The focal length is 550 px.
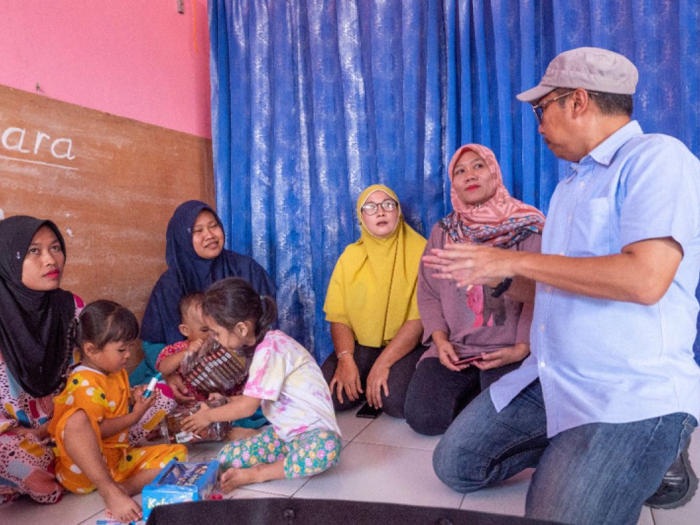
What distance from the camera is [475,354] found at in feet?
7.18

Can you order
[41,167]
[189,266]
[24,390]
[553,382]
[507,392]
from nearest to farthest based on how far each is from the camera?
[553,382]
[507,392]
[24,390]
[41,167]
[189,266]

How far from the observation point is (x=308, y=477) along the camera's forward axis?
1.77 m

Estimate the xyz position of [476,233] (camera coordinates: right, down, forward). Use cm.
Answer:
(50, -11, 219)

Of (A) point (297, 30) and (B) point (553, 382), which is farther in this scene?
(A) point (297, 30)

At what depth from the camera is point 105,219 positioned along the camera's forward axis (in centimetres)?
254

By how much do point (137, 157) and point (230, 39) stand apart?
87cm

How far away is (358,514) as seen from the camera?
740 mm

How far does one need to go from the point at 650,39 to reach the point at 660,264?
1538 mm

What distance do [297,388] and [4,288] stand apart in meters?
1.01

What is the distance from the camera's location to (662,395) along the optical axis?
1.14 meters

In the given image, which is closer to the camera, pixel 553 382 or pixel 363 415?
pixel 553 382

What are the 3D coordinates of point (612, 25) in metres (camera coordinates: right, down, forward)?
(1.05, -0.95, 2.26)

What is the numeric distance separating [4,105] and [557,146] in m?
1.99

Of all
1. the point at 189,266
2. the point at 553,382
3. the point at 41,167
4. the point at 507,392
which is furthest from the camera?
the point at 189,266

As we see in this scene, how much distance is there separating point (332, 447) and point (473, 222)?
1041 millimetres

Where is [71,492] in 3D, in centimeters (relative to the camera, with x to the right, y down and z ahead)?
(-88, 73, 174)

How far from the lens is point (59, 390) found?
1908 millimetres

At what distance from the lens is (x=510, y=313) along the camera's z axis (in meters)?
2.13

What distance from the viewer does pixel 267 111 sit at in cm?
298

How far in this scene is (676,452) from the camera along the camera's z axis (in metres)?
1.14

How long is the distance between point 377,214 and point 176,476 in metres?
1.41
